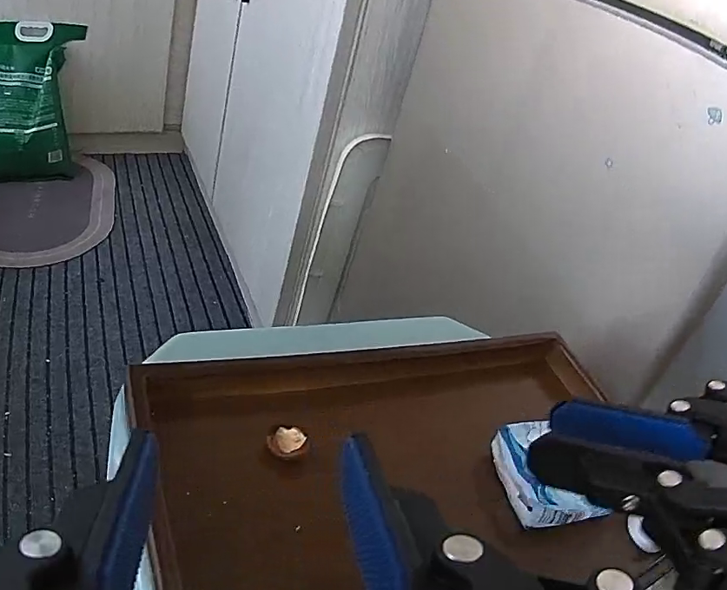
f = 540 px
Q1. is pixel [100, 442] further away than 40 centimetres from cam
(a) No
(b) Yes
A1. b

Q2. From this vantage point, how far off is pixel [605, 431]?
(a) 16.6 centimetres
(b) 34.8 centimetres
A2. a

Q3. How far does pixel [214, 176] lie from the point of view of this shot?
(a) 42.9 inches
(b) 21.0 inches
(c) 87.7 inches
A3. a

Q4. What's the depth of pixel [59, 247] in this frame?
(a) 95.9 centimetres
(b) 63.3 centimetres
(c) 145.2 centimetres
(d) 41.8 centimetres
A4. a

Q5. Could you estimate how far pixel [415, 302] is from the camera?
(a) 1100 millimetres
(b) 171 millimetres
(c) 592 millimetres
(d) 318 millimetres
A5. c

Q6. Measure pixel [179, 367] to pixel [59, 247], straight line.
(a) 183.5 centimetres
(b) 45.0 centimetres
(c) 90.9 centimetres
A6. c

